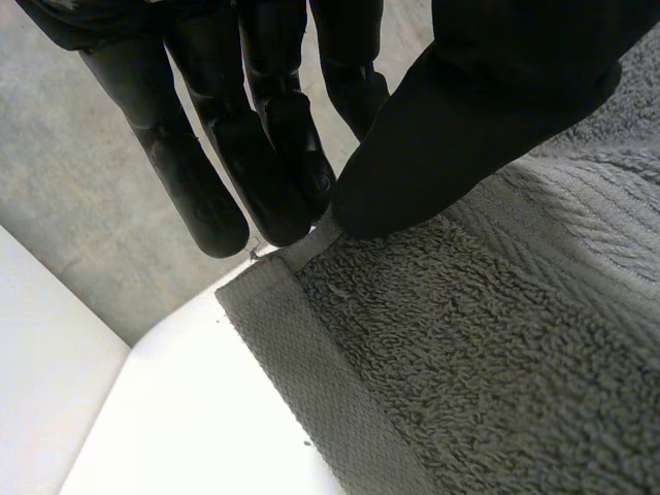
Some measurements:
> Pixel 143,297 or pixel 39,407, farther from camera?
Pixel 143,297
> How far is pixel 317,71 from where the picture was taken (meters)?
0.529 m
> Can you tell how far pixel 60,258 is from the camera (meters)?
0.535 m
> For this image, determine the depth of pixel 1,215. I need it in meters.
0.507 m
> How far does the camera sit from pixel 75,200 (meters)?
0.519 m
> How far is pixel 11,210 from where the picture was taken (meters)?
0.508 m
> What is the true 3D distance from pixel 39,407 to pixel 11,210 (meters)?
0.268 m
